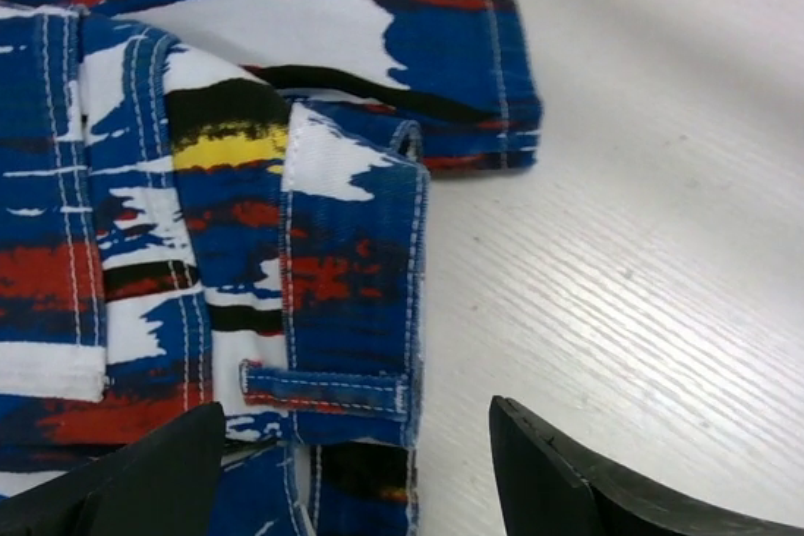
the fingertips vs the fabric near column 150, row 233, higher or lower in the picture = Lower.
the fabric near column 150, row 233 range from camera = 19 cm.
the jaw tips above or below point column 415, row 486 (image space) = Above.
